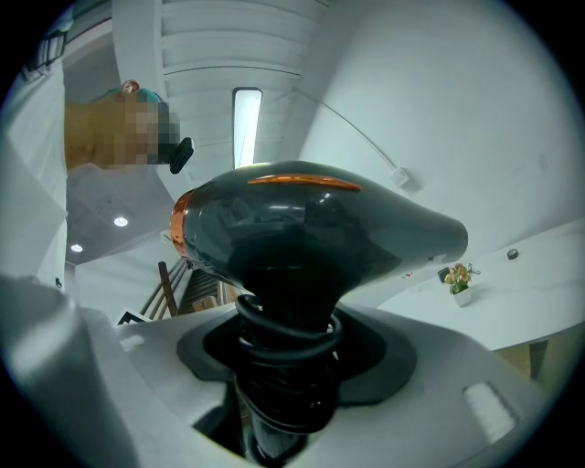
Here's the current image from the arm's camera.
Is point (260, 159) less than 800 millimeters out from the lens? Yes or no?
No.

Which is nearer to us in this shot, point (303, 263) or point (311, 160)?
Point (303, 263).

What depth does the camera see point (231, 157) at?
1415 millimeters.

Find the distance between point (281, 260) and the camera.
72 millimeters.

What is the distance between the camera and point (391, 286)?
884 millimeters.

